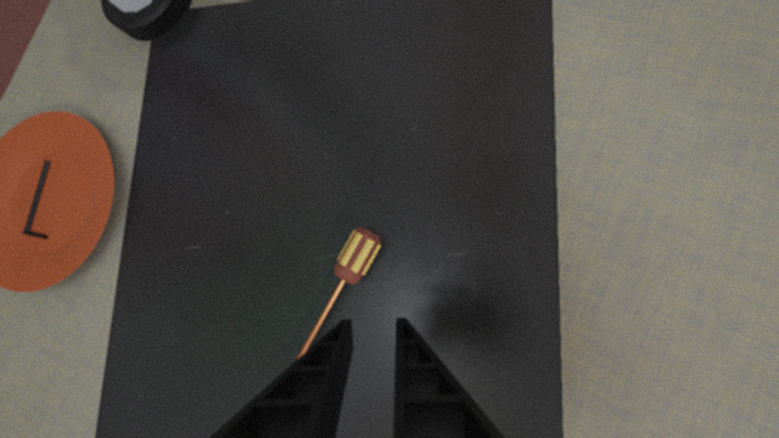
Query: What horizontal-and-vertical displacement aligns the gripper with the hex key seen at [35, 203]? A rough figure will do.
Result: left: 35cm; up: 1cm
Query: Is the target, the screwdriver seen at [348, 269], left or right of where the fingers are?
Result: left
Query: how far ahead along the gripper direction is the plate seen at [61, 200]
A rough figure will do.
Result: 24cm
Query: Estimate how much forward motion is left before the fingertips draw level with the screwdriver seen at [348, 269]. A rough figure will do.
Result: 14cm
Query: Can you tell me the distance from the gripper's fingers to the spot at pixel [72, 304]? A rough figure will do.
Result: 37cm
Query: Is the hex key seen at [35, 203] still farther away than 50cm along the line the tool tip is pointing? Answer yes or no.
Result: no
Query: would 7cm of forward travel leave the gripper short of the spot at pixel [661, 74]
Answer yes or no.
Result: yes
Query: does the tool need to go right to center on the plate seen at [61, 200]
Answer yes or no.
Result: no
